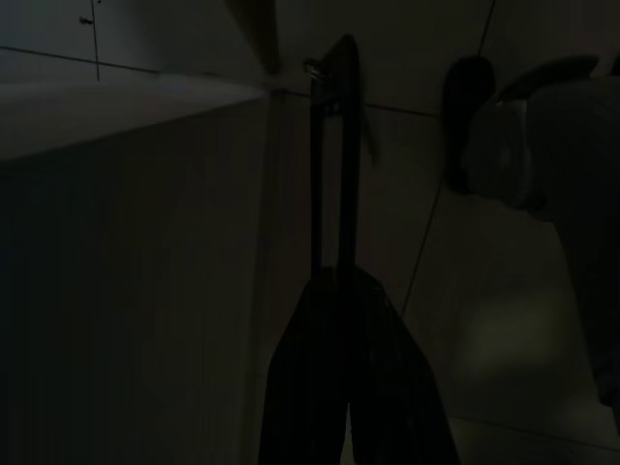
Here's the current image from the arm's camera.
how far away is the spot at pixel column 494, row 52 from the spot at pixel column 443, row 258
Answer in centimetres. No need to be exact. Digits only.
32
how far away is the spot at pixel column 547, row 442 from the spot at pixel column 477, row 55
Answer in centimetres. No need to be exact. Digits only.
79
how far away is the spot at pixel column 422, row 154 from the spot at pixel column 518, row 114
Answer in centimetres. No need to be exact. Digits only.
36
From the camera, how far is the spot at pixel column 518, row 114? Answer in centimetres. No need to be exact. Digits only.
26
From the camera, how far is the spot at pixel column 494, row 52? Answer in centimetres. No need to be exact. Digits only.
55
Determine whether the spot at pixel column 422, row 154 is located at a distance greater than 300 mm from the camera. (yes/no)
Yes
